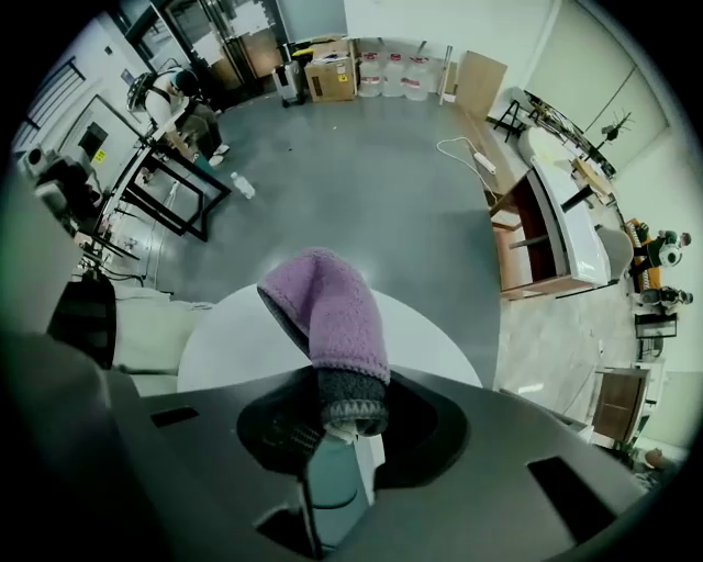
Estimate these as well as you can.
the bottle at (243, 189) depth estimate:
0.973 m
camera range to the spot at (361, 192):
0.980 m
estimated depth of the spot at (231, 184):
1.137 m
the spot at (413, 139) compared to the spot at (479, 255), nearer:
the spot at (479, 255)
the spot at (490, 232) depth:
0.859 m
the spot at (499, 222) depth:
1.017 m
